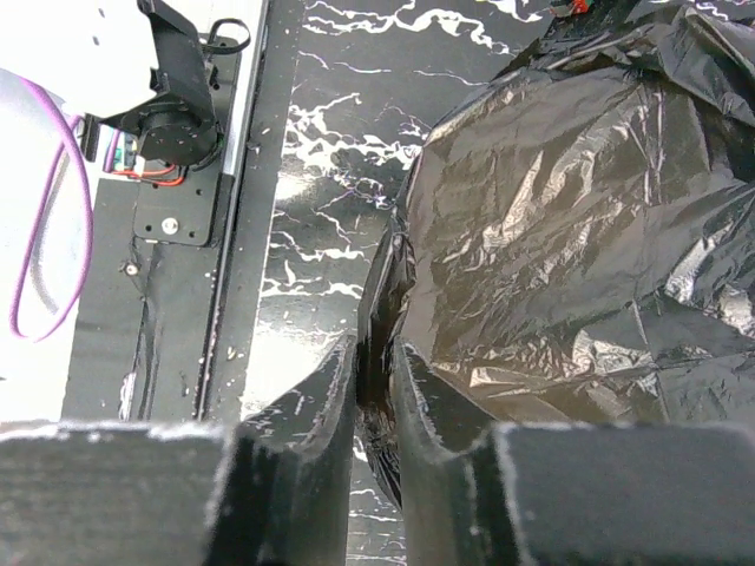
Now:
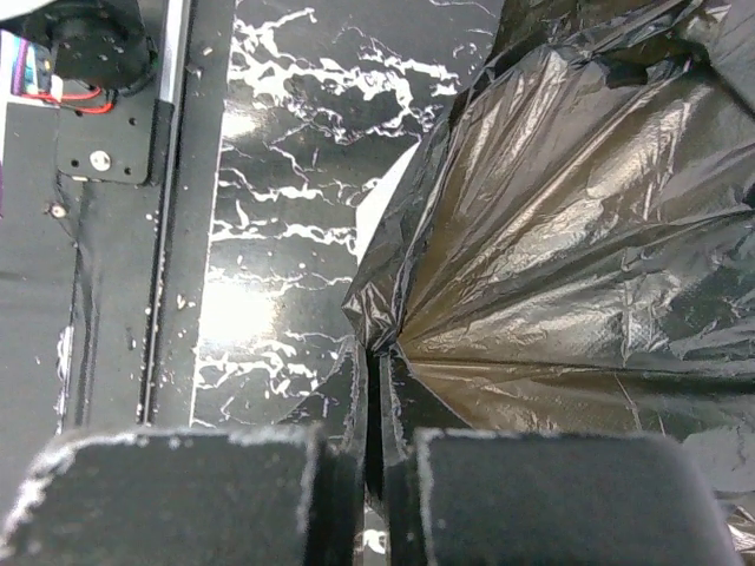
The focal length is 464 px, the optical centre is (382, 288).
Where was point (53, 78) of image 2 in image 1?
[137, 158]
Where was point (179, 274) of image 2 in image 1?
[231, 326]
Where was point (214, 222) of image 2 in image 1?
[264, 280]
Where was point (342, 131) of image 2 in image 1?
[383, 198]
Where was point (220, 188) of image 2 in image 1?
[271, 249]
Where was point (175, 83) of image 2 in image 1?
[236, 158]
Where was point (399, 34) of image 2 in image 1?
[435, 112]
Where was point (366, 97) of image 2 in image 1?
[405, 167]
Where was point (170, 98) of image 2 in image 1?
[232, 171]
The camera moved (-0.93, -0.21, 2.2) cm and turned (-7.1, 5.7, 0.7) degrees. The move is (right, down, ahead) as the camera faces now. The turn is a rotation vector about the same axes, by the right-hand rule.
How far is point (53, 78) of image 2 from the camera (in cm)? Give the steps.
In image 1: (137, 158)
Lens distortion: small
Without the rotation = (137, 158) rotated by (7.1, -5.7, -0.7) degrees = (59, 87)
Shift in y = 87 - 78 = 9 px, too small to triangulate
Depth by eye ≈ 36.6 cm
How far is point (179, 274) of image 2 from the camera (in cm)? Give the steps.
In image 1: (231, 326)
Lens distortion: small
Without the rotation = (231, 326) rotated by (7.1, -5.7, -0.7) degrees = (179, 271)
Shift in y = 271 - 274 = -3 px, too small to triangulate
Depth by eye ≈ 40.2 cm
